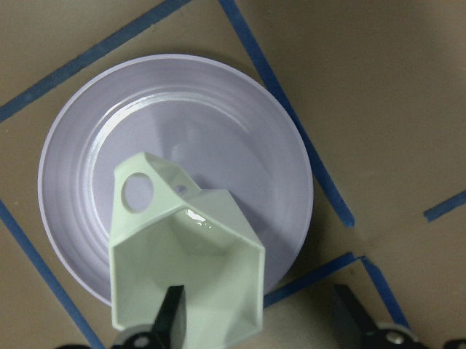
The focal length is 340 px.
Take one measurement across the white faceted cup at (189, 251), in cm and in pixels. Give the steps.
Actual size ≈ 7.9 cm
Edge pixels: (108, 248), (265, 254)
Apparent size = √((265 - 108)² + (254 - 248)²) = 157 px
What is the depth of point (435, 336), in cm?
28.7
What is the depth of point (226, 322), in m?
0.191
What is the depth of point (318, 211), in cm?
26.9
